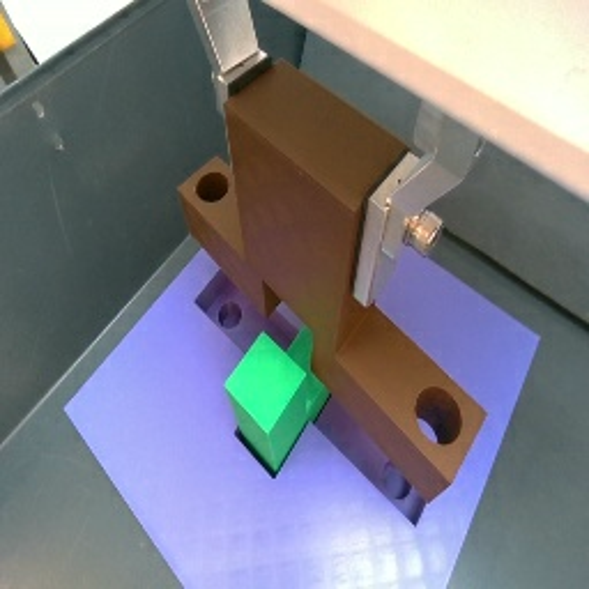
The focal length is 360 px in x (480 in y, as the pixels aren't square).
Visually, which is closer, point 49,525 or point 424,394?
point 424,394

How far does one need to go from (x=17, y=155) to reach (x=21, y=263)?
5.7cm

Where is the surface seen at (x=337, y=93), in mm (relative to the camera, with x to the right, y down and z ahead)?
(52, -159, 377)

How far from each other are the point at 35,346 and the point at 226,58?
248 mm

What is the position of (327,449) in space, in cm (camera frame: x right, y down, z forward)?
(2.4, 7.1, 21.8)

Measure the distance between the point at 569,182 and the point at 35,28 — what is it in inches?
18.27

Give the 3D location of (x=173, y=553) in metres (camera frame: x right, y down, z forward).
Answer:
(-0.063, 0.108, 0.197)

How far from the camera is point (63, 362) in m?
0.299

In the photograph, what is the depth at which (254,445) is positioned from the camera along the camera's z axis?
0.217 meters

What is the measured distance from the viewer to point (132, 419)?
23.0 centimetres

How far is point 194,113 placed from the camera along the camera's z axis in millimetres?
333

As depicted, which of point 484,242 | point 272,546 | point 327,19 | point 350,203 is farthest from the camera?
point 484,242

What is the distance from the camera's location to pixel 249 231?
0.163 meters

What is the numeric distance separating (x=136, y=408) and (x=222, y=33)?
0.591 ft

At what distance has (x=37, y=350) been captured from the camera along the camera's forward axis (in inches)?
11.05

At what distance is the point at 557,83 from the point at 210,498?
210 mm

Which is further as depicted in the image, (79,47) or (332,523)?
(79,47)

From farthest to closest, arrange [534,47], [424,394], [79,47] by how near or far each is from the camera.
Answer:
1. [79,47]
2. [424,394]
3. [534,47]

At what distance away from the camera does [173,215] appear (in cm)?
34.8

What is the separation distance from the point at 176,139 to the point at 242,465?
0.228 meters

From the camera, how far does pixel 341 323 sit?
0.147 m

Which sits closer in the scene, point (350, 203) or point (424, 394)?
point (350, 203)

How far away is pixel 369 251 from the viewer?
0.116 metres
